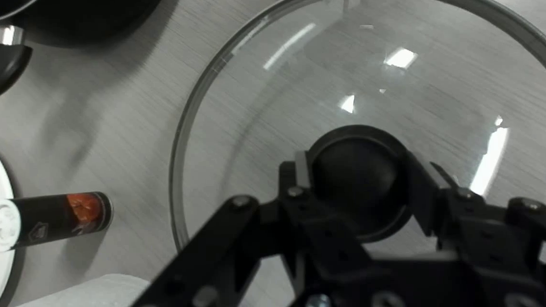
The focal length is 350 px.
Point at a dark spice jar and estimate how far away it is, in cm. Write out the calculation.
Position in the image: (62, 218)
Edge pixels: (42, 196), (52, 241)
Size in pixels = √((52 − 42)² + (241 − 196)²) = 46 px
Real size ≈ 4.0 cm
Depth = focal length × real size / size in pixels = 350 × 4.0 / 46 = 30.4 cm
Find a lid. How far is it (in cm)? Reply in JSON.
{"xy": [439, 86], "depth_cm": 26.4}
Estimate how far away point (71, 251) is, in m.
0.377
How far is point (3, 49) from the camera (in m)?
0.281
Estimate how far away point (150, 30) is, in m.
0.368
